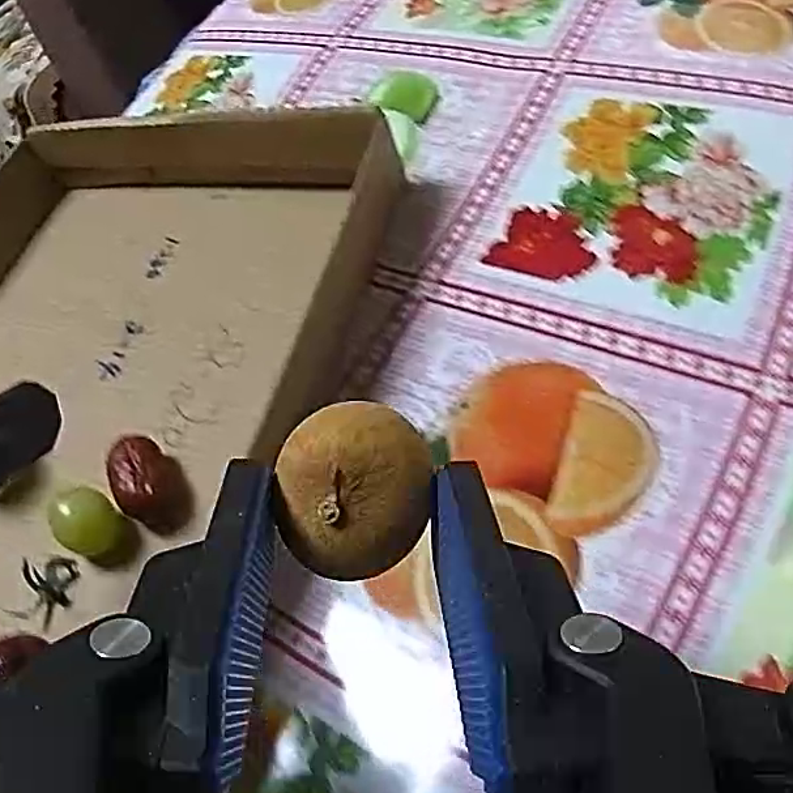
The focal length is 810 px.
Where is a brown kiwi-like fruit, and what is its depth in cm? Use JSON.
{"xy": [353, 510], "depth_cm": 11.1}
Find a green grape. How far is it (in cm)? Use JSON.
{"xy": [92, 523], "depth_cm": 23.4}
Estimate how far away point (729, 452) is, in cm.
19.5
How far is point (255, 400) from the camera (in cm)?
26.5
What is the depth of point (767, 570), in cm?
17.1
